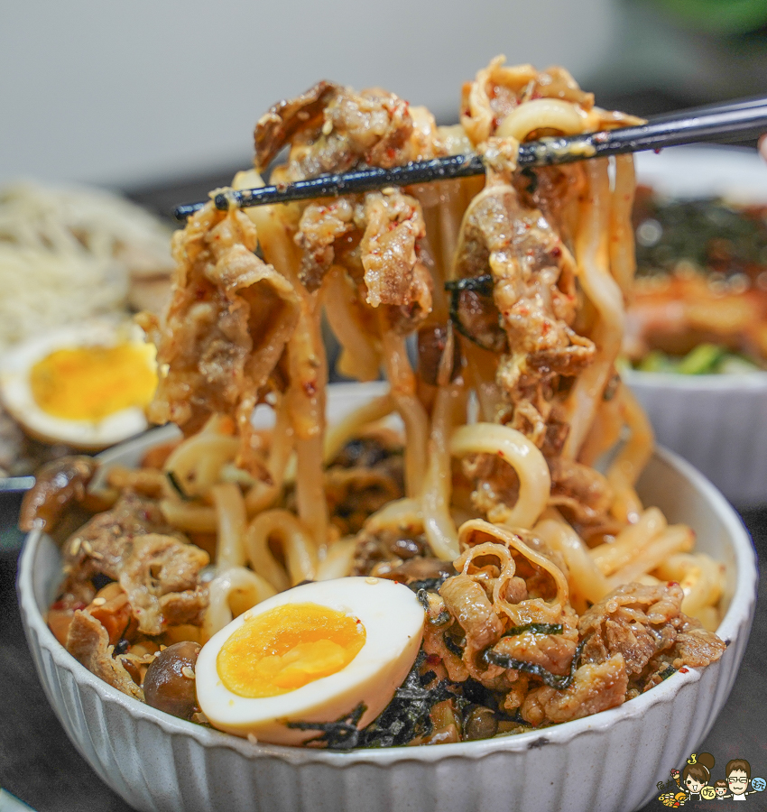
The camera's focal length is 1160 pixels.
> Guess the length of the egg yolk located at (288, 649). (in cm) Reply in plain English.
The span of the egg yolk located at (288, 649) along its longest direction is 3.4cm.
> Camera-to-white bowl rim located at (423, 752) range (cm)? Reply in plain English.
By my estimate, the white bowl rim located at (423, 752) is 25.0cm from the camera.
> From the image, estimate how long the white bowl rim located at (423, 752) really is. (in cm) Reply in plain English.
The true length of the white bowl rim located at (423, 752), not its pixel size, is 15.6cm.
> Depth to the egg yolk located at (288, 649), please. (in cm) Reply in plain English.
Seen from the camera, the egg yolk located at (288, 649) lies at a depth of 26.1cm.
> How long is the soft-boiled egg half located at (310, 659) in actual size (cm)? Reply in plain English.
Based on the photo, the length of the soft-boiled egg half located at (310, 659) is estimated at 5.4cm.
